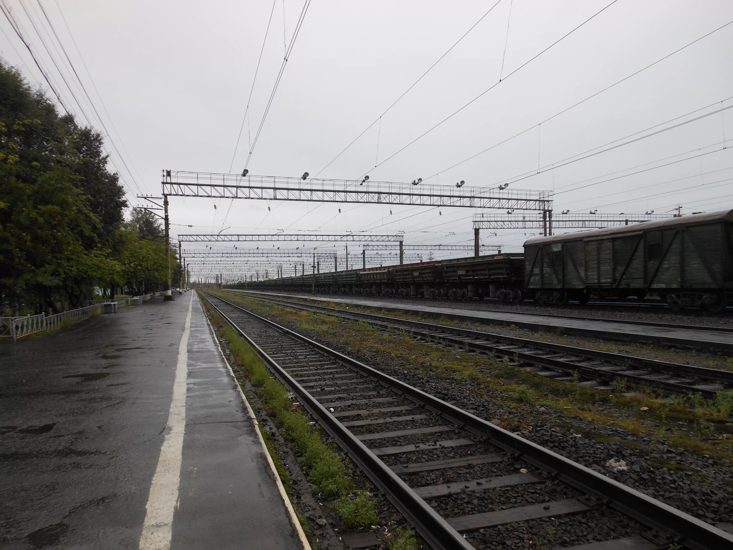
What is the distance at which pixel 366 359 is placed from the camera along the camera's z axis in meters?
9.66

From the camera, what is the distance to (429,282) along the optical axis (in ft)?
105

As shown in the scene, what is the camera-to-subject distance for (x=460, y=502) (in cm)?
348

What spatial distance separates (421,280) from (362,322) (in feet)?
53.5

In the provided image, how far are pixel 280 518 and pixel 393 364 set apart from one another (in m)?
6.04

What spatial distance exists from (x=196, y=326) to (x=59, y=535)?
51.7 ft

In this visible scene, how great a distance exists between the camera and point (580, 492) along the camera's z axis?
3.54 meters

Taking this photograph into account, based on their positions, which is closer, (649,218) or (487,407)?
(487,407)

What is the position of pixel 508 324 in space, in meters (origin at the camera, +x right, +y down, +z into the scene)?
(4.56, 1.60, 13.85)

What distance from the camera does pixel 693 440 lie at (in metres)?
4.52

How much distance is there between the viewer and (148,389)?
710 cm

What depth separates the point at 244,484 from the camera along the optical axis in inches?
148

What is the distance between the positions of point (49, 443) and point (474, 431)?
4698mm

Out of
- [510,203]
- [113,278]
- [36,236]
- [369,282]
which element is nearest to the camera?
[36,236]

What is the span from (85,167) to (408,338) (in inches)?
751

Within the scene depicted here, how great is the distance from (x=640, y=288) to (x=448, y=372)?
11508 mm

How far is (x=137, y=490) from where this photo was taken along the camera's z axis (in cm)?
361

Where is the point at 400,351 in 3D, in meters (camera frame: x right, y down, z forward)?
(0.84, 1.89, 10.67)

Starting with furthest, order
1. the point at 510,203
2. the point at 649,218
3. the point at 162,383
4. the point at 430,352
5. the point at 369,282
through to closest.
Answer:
the point at 649,218
the point at 369,282
the point at 510,203
the point at 430,352
the point at 162,383

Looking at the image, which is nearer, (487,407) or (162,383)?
(487,407)

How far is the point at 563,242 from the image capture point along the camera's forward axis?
18812 mm

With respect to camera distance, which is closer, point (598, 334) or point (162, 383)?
point (162, 383)

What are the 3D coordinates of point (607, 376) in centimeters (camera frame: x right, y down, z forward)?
(399, 168, 714)
